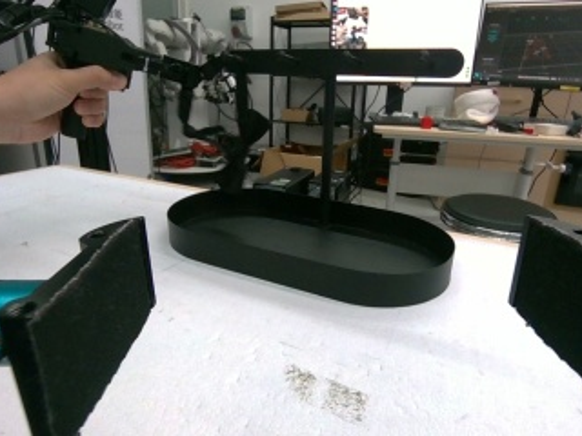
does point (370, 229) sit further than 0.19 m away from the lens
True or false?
True.
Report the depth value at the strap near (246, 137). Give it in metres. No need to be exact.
0.46
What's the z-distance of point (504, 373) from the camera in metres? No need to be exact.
0.24
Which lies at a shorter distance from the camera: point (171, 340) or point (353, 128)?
point (171, 340)
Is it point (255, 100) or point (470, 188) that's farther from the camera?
point (255, 100)
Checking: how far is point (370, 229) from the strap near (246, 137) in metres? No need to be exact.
0.18
